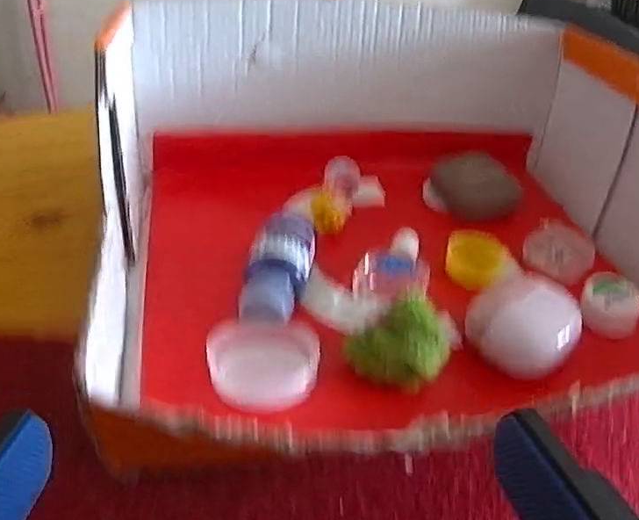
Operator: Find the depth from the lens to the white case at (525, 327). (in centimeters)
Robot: I'd say 20.6cm.
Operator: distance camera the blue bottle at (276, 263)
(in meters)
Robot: Somewhere near 0.224m.
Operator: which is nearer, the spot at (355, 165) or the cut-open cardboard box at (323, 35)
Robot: Going with the cut-open cardboard box at (323, 35).
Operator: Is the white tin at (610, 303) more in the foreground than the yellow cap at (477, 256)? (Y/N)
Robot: Y
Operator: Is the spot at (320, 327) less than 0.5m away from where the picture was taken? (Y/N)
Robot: Y
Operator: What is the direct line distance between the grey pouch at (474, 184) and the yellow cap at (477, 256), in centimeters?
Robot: That's roughly 5.9cm.
